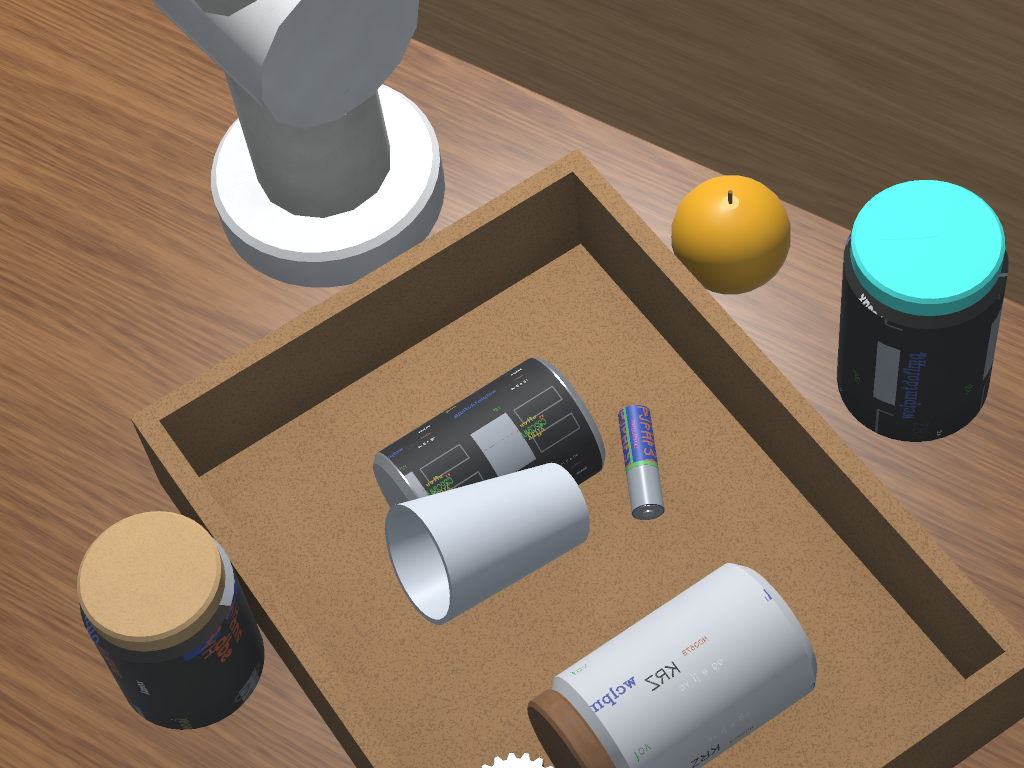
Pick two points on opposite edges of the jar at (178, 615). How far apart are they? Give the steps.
Real span: about 7.8 cm
Endpoints: (103, 657), (238, 582)
Apparent span = sqrt((238 - 103)^2 + (657 - 582)^2) = 154 px
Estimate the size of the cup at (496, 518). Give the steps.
Real span: about 10.5 cm
Endpoints: (397, 577), (570, 476)
Apparent span = sqrt((570 - 397)^2 + (577 - 476)^2) = 200 px
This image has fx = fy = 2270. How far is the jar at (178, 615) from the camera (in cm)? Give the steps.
Distance = focal length * real span / apparent span = 2270 * 7.8 / 154 = 115.0 cm
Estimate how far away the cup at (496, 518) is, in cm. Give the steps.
Distance = focal length * real span / apparent span = 2270 * 10.5 / 200 = 119.2 cm
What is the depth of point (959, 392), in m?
1.235
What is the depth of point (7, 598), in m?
1.279
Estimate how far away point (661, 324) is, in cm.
131.7
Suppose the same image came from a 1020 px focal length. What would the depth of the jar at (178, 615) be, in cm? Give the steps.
Distance = focal length * real span / apparent span = 1020 * 7.8 / 154 = 51.7 cm
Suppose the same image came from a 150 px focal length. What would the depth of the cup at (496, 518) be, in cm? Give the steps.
Distance = focal length * real span / apparent span = 150 * 10.5 / 200 = 7.9 cm
